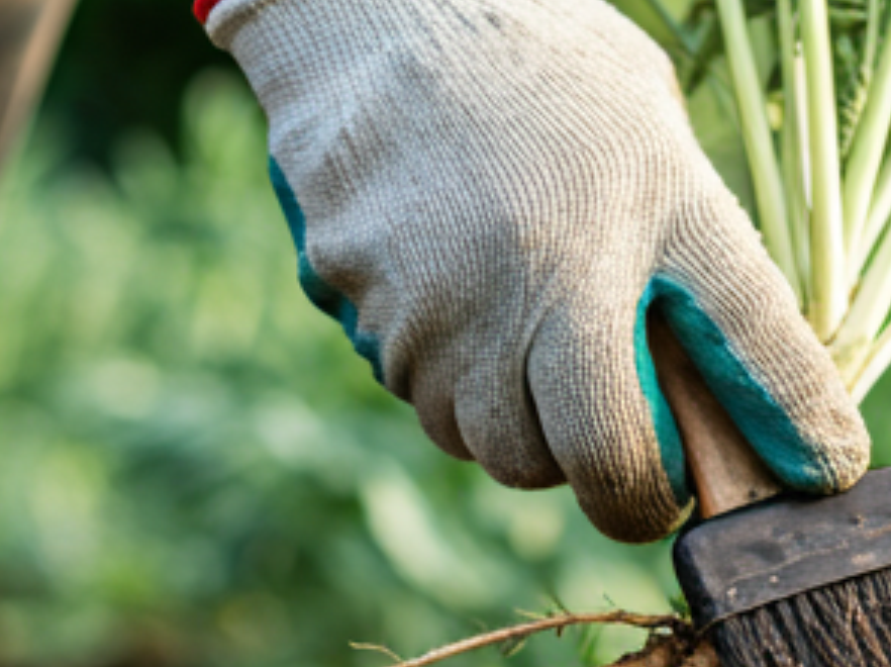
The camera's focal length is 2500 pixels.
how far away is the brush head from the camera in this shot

67.3 cm

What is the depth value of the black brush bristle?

67.2 cm

